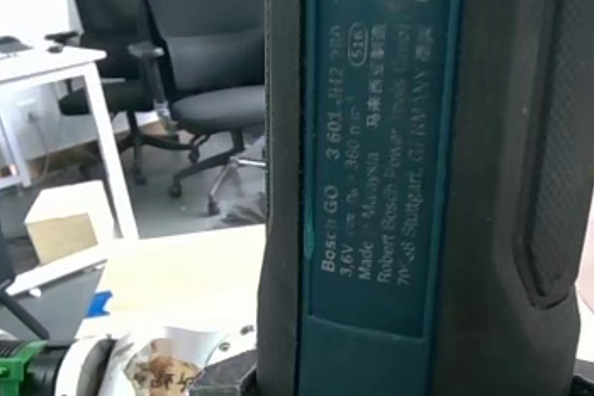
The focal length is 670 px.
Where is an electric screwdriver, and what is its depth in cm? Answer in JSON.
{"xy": [445, 22], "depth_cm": 5.7}
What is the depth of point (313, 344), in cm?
6.8
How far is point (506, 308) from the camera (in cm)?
6.4
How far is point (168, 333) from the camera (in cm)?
29.0
